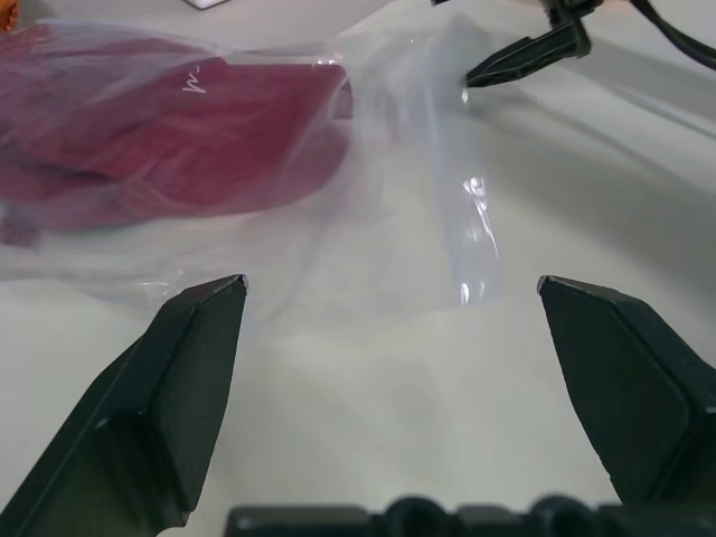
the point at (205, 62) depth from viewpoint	27.0 centimetres
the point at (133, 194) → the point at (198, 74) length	8.2 centimetres
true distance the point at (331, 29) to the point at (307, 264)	25.6 centimetres
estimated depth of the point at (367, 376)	21.1 centimetres
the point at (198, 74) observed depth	26.2 centimetres
